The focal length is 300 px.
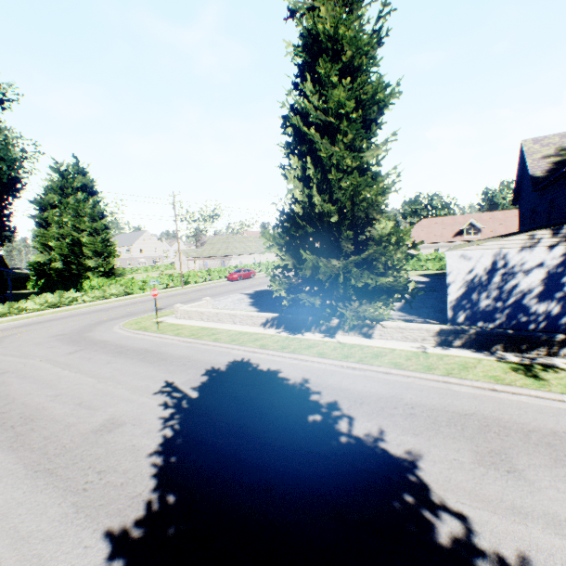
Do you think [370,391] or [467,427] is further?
[370,391]

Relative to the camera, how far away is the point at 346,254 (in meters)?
13.8

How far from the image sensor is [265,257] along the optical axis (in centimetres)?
7111

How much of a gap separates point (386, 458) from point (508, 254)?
11310mm

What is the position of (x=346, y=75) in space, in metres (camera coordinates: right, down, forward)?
(2.65, -8.68, 12.29)

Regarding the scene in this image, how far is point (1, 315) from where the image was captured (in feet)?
77.7

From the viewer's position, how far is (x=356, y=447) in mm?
6143

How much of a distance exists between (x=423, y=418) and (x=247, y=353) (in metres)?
6.96

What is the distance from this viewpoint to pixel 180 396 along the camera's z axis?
28.8 feet

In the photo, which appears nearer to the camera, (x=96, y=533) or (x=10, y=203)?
(x=96, y=533)

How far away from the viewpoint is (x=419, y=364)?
9.77 meters

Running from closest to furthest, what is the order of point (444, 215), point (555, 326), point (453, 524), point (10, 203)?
point (453, 524) → point (555, 326) → point (10, 203) → point (444, 215)

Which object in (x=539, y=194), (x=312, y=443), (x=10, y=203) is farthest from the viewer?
(x=10, y=203)

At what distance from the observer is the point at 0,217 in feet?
83.6

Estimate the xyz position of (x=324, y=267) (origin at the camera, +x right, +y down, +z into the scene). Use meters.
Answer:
(1.60, -0.60, 11.59)

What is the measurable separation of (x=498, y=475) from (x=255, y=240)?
70265 mm

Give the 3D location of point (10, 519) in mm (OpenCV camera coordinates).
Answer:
(-4514, 3909, 4949)

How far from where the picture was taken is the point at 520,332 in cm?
1008

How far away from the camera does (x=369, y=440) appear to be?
635 cm

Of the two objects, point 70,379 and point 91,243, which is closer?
point 70,379

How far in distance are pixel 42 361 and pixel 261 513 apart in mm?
12808

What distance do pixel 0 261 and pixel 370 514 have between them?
50.0 metres

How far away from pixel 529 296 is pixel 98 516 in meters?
15.8
